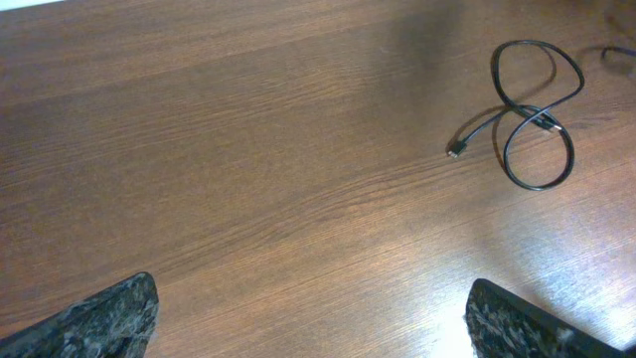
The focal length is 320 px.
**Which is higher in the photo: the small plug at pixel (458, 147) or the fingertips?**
The small plug at pixel (458, 147).

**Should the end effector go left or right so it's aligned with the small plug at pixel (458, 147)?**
Right.

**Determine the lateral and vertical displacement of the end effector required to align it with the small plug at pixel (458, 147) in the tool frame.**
208 millimeters right; 96 millimeters down.

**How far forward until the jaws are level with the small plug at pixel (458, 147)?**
382 millimeters.

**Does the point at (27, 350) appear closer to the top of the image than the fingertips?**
No.

